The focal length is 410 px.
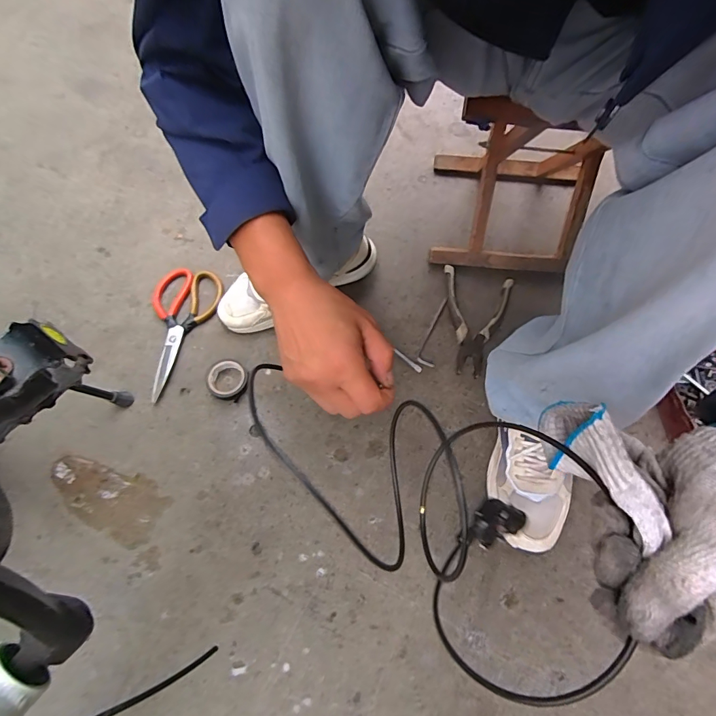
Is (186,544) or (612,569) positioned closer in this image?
(612,569)

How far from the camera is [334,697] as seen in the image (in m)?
0.48

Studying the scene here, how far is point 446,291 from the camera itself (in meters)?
0.70

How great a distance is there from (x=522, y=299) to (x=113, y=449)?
67.5cm

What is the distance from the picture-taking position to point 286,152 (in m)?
0.33

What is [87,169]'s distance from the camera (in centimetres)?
80.2

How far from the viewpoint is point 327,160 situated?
36.6 cm

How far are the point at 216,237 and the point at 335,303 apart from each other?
0.414ft

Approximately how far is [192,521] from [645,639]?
20.18 inches

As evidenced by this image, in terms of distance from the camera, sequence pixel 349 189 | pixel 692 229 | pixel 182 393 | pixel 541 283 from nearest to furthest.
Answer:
pixel 692 229
pixel 349 189
pixel 182 393
pixel 541 283

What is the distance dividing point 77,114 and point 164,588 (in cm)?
93.6

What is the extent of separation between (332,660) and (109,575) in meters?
0.30

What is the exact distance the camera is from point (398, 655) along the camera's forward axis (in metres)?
0.50

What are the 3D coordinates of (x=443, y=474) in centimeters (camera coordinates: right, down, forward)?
(12.2, 16.7, 58.5)

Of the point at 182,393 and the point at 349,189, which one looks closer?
the point at 349,189

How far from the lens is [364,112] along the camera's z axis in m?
0.31

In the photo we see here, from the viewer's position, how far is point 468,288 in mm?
706

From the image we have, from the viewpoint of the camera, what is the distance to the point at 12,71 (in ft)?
2.95

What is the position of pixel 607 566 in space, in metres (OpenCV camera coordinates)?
(0.159, 0.132, 0.261)

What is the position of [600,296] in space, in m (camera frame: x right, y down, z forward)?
(0.196, -0.049, 0.331)

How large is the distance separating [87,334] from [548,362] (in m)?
0.71

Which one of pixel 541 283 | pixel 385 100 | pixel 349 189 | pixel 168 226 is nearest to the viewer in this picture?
pixel 385 100
